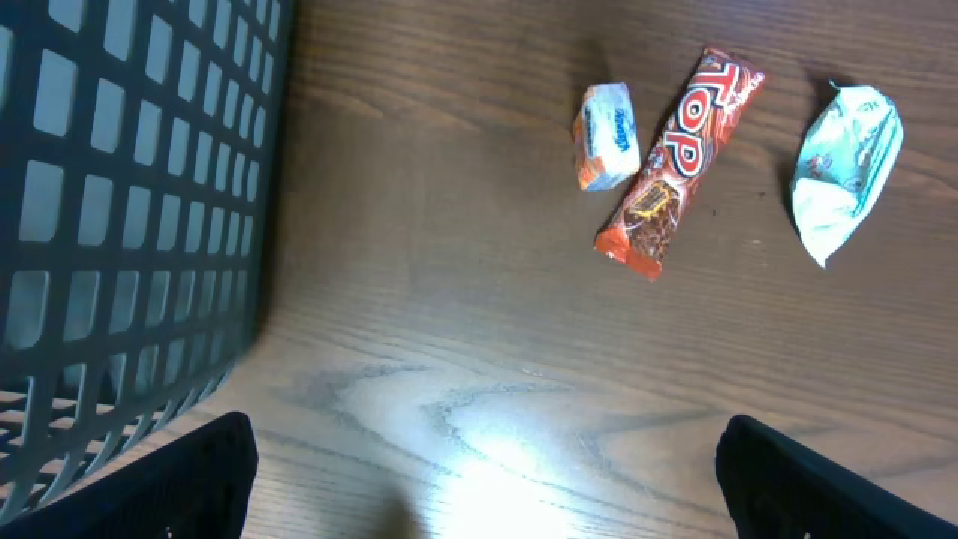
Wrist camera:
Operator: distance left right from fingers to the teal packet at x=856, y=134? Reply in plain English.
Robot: The sideways correction needed to align the end effector with the teal packet is 0.245 m right.
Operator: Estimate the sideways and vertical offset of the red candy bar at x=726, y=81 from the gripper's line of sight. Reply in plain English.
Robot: To face the red candy bar head-on, the hand should translate 0.171 m right and 0.042 m up.
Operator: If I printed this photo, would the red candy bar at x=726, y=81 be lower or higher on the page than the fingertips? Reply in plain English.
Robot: The red candy bar at x=726, y=81 is higher in the photo.
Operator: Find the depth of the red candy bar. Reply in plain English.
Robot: The distance from the camera to the red candy bar is 0.339 m.
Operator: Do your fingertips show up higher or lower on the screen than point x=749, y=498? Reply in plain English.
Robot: The fingertips are higher in the 2D image.
